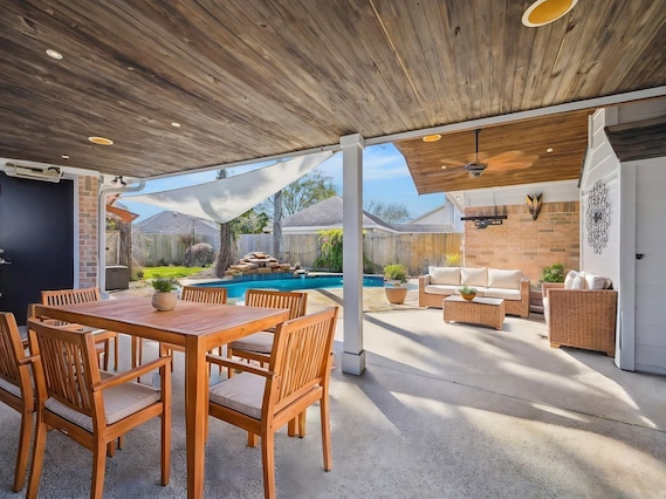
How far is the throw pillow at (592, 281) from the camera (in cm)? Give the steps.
Opposite edges: (581, 275), (606, 281)
Actual size ≈ 30.3 cm
Size in the image = √((606 − 581)² + (281 − 275)²) = 26 px
Focal length ≈ 350 px
Distance from the camera = focal length × actual size ÷ size in the image = 350 × 30.3 ÷ 26 = 407.9 cm
